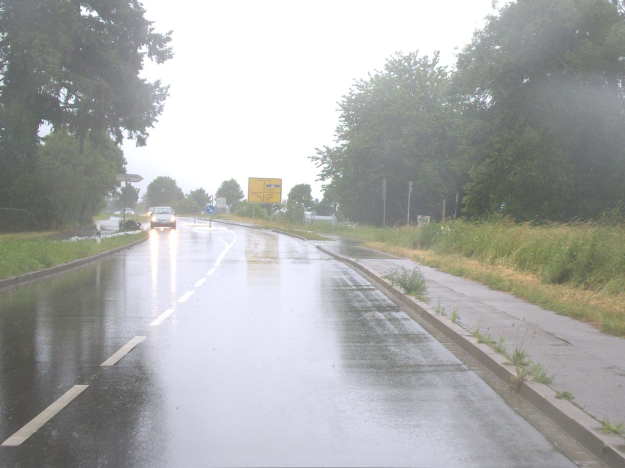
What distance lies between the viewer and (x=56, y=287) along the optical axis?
1237 inches

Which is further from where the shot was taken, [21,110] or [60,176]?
[60,176]

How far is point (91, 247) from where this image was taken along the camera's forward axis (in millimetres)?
38274

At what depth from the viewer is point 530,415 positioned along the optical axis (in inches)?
438

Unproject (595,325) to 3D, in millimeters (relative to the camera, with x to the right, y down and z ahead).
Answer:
(3557, 1148, 16841)

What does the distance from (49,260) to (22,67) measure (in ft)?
96.0

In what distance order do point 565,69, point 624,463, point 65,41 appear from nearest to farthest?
point 624,463 → point 65,41 → point 565,69

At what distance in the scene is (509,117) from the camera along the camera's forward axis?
68.6m

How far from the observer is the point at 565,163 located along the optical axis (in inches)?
2663

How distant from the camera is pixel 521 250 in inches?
1177

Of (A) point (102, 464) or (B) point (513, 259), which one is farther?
(B) point (513, 259)

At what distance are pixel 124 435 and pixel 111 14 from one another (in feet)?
171

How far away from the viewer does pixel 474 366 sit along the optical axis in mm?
13195

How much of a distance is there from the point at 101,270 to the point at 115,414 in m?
29.4

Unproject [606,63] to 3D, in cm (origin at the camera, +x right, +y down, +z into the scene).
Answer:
(1411, -812, 6413)

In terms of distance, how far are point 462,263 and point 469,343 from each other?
17.6 m

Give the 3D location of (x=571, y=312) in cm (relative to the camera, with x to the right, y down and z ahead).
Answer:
(356, 107, 1842)

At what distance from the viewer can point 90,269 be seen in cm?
3782

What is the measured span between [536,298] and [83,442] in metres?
13.7

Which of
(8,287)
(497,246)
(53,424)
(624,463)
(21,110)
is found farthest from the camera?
(21,110)

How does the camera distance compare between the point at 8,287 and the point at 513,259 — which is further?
the point at 513,259

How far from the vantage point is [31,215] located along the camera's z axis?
193 ft

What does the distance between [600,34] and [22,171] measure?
29.3 m
